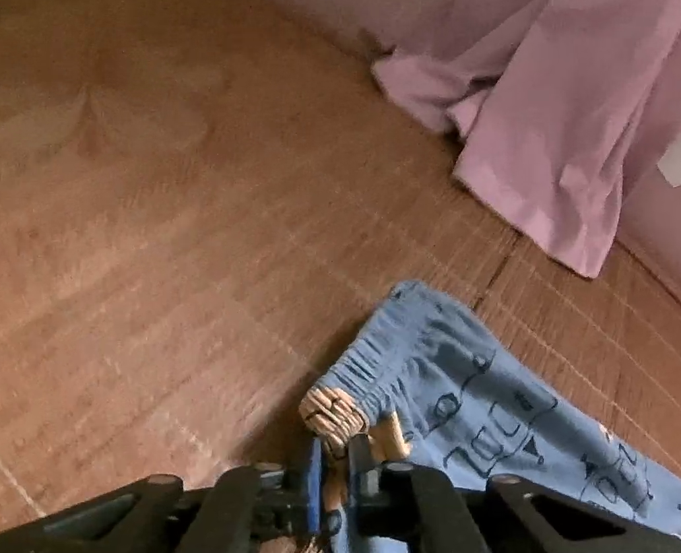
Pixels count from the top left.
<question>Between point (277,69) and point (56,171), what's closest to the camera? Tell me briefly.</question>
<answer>Point (56,171) is closer to the camera.</answer>
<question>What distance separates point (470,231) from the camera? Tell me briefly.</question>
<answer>It's 13.1 in away.</answer>
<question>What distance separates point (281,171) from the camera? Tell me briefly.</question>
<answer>Approximately 11.7 in.</answer>
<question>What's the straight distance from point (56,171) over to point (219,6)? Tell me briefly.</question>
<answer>I get 13.5 in.</answer>
